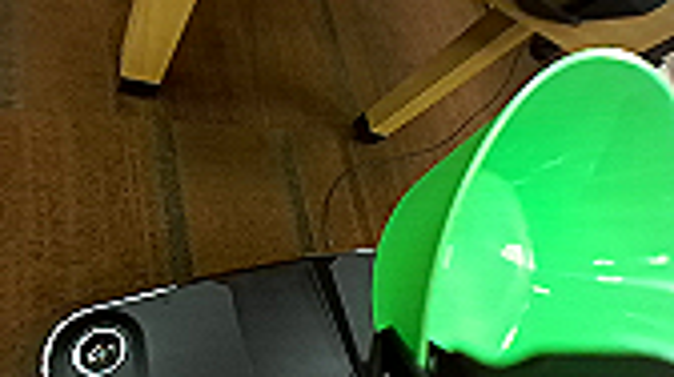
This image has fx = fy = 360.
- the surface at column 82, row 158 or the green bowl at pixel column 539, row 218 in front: green bowl at pixel column 539, row 218
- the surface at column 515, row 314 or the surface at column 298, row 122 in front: surface at column 515, row 314
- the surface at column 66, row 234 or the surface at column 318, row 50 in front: surface at column 66, row 234
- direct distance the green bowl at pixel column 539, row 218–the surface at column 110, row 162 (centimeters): 83.8
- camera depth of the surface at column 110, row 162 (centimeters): 78.0
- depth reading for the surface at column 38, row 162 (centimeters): 70.9
